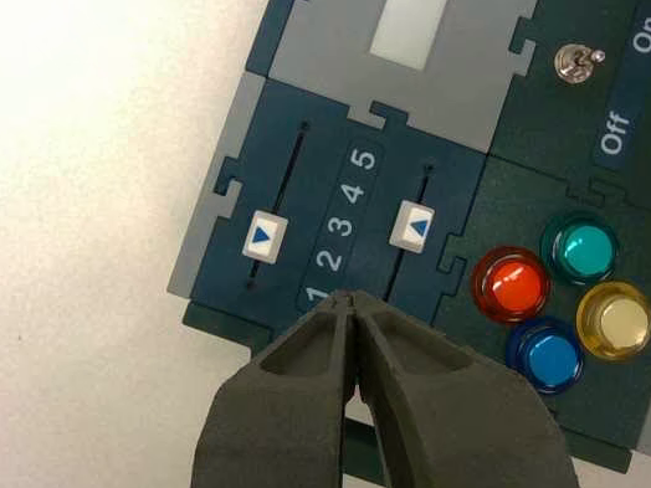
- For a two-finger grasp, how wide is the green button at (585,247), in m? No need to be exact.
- 0.02 meters
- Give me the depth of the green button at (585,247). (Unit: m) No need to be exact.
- 0.22 meters
